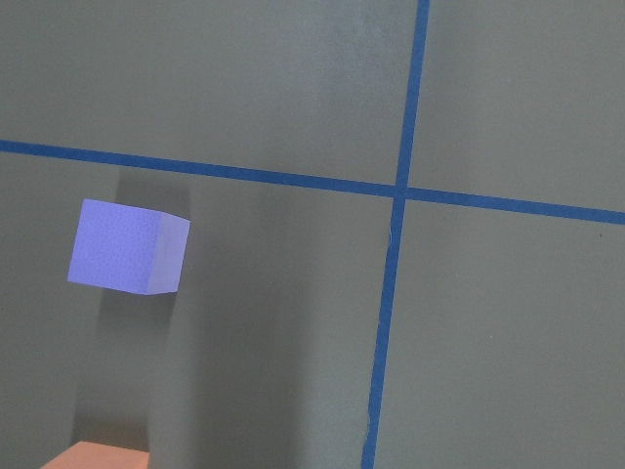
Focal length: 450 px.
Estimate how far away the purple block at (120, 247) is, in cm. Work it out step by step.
True size ≈ 8.2 cm
Endpoints: (74, 239), (183, 259)
Size in pixels = √((183 - 74)² + (259 - 239)²) = 111 px
Distance from the camera = focal length · true size / size in pixels = 450 · 8.2 / 111 = 33.2 cm
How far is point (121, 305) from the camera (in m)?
0.381
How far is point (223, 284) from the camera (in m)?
0.378
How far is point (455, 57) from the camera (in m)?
0.381
